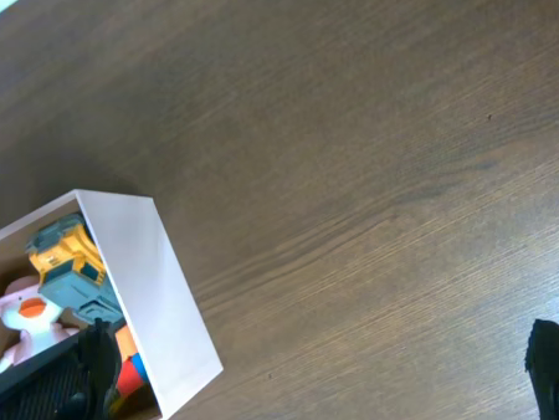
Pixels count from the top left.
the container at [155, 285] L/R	left
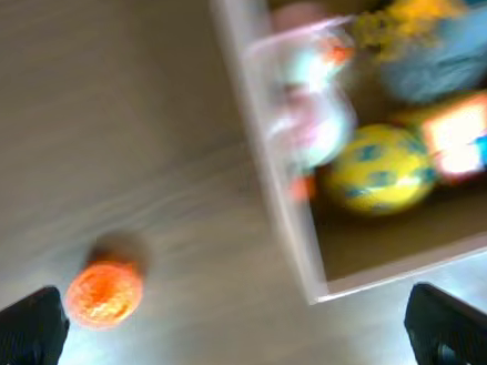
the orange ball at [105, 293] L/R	left
